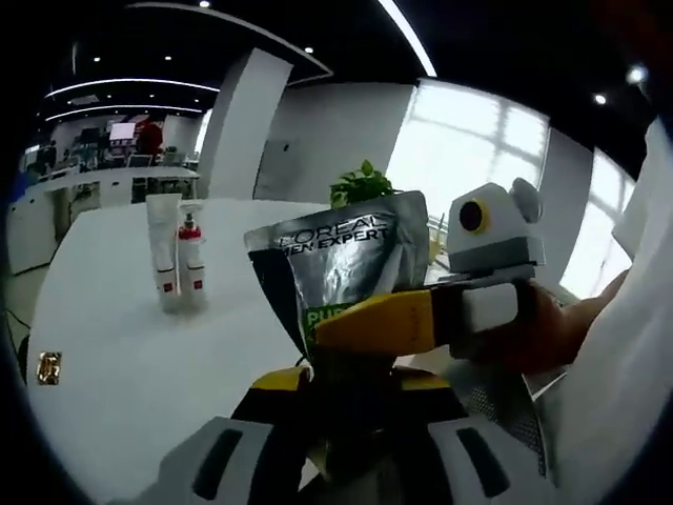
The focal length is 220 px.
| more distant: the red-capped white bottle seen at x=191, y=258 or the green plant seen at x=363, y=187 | the green plant |
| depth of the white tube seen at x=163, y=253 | 0.242 m |
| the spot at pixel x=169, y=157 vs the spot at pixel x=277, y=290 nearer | the spot at pixel x=277, y=290 |
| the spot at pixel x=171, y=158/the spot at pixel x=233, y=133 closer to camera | the spot at pixel x=233, y=133 |
